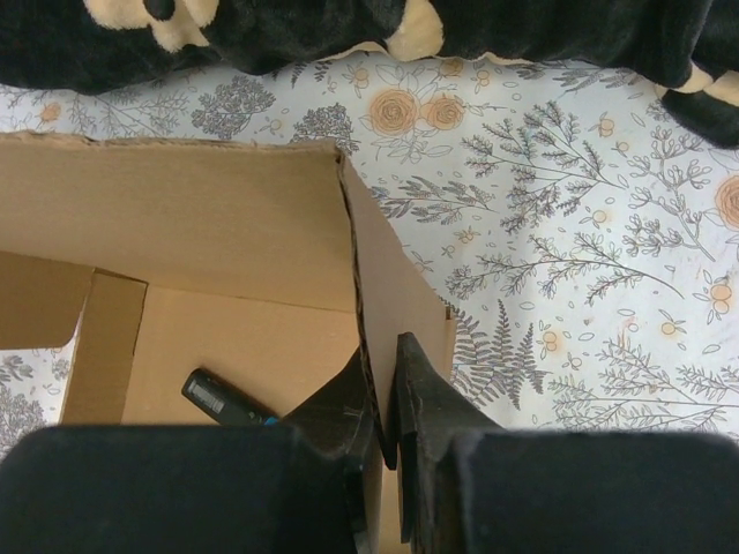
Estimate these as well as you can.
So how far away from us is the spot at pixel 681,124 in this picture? 34.5 centimetres.
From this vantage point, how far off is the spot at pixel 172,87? 44.5 centimetres.
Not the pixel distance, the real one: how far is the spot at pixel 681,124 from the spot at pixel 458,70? 16.7 centimetres.
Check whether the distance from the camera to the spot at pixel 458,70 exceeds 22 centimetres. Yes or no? Yes.
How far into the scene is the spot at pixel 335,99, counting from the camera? 40.9 centimetres.
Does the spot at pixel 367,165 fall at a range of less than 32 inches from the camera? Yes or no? Yes.
